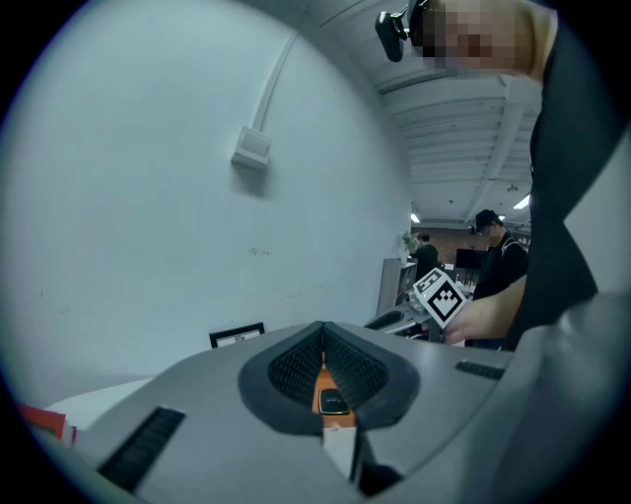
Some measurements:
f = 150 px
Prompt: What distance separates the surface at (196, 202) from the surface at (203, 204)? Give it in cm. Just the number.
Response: 1.6

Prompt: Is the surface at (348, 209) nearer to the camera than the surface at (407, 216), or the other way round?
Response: surface at (348, 209)

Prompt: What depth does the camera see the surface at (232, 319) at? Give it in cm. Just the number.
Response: 34.6

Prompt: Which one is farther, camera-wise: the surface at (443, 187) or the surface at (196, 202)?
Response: surface at (443, 187)

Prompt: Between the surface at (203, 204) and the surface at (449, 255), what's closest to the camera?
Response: surface at (203, 204)

